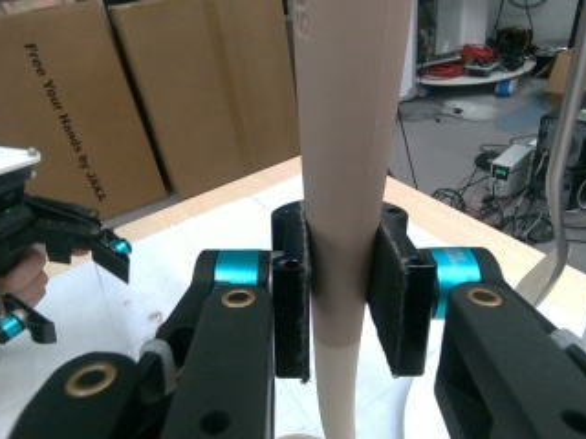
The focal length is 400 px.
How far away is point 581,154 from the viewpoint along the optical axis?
137.6cm

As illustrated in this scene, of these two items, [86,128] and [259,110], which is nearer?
[86,128]

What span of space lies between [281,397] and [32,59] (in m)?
1.738

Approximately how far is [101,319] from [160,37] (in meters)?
1.517

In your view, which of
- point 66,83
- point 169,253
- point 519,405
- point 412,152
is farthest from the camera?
point 412,152

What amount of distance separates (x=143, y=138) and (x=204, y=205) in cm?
137.3

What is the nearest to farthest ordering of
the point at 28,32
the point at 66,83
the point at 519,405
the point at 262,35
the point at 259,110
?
the point at 519,405 < the point at 28,32 < the point at 66,83 < the point at 262,35 < the point at 259,110

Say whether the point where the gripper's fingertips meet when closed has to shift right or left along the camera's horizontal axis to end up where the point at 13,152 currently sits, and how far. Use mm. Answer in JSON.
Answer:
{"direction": "left", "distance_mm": 218}

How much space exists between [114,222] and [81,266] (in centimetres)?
147.6

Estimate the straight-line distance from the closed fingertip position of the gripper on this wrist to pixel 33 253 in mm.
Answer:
330

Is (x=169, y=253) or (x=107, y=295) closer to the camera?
(x=107, y=295)

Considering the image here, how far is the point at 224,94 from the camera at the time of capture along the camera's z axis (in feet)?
6.192

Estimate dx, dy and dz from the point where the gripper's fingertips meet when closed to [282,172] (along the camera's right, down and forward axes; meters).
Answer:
(-0.028, -0.093, 0.627)

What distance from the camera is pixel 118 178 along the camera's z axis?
189.2 cm

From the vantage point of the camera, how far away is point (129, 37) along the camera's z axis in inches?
63.26

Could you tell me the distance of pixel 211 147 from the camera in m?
1.963

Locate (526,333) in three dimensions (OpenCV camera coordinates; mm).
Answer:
(34, 17, 57)

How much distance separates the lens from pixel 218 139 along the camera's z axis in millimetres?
1969

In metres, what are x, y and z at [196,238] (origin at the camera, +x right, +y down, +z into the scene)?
(-0.139, 0.028, 0.578)

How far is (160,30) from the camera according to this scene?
1.648 metres

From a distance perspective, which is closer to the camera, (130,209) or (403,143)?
(130,209)

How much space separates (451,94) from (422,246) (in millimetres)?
2643

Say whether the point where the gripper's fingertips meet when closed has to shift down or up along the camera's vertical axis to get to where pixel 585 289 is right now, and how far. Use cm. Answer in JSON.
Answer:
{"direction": "down", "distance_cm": 6.6}

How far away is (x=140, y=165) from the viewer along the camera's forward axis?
192.2cm

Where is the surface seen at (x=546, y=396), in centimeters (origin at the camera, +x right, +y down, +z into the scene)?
(3.0, 2.1, 4.7)

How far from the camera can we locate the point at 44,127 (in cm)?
165.7

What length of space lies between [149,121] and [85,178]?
1.279 ft
